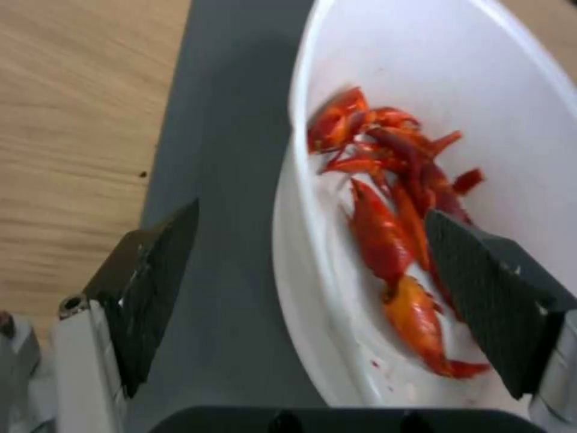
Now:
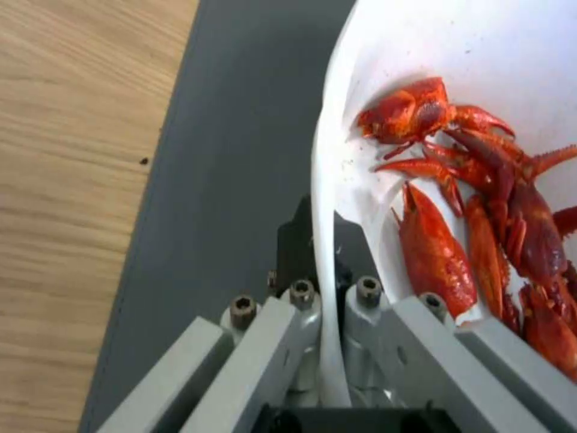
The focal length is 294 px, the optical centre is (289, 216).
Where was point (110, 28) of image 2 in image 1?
[106, 57]
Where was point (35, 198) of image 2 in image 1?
[47, 211]
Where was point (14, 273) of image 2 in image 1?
[33, 278]
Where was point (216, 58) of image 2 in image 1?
[201, 81]
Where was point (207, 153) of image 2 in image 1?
[198, 165]
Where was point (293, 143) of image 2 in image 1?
[272, 152]
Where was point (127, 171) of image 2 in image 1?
[129, 184]
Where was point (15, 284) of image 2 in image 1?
[34, 287]
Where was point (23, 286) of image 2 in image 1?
[42, 289]
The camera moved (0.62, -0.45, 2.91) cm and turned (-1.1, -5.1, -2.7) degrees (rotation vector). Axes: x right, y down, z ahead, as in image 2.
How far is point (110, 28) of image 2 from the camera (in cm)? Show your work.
Match in image 1: (106, 57)
Lens distortion: small, but non-square pixels can throw off triangulation
Estimated depth ≈ 17.5 cm
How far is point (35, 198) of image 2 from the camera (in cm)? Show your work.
Match in image 1: (47, 211)
Lens distortion: small
Corrected for the turn = (47, 211) rotated by (1.1, 5.1, 2.7) degrees = (88, 196)
Parallax in x = 88 − 35 = 53 px
Pixels from centre = 88 − 289 = -201 px
Depth = (focal length × move right − pixels from centre × move ahead) ÷ parallax = (294 × 0.62 − (-201) × 2.91) ÷ 53 = (182.28 − (-584.91)) ÷ 53 = 767.19 ÷ 53 = 14.5 cm
